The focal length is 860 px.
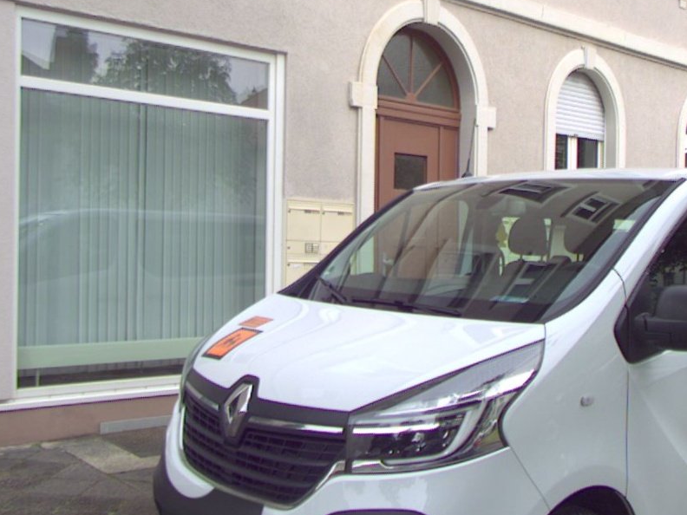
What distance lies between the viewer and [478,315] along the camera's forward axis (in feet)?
10.2

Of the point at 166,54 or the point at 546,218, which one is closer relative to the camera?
the point at 546,218

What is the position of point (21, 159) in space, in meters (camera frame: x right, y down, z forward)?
(-2.35, -0.68, 6.20)

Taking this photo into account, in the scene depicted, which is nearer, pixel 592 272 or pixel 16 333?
pixel 592 272

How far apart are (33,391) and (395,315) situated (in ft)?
11.9

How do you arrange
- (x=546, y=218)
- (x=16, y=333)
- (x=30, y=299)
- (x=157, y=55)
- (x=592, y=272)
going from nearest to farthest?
(x=592, y=272), (x=546, y=218), (x=16, y=333), (x=30, y=299), (x=157, y=55)

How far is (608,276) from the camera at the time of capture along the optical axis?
315cm

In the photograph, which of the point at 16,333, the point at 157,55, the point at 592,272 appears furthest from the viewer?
the point at 157,55

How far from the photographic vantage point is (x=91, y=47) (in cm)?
656

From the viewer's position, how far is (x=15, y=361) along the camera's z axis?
5.86 metres

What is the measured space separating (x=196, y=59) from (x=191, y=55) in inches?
1.9

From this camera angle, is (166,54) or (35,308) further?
(166,54)

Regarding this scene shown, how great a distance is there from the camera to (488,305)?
314cm

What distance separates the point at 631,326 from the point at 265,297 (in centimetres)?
165

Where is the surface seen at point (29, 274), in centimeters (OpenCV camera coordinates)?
(-231, 12, 628)

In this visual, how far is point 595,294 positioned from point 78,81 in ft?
14.2

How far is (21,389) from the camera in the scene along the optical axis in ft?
19.4

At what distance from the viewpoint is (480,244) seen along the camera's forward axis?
5290mm

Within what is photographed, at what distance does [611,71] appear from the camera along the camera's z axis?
10233mm

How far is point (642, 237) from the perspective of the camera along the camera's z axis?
328 cm

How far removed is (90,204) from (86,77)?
928 millimetres

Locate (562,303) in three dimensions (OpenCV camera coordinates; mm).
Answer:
(738, 148, 2928)

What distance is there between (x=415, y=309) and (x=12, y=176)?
3662 millimetres
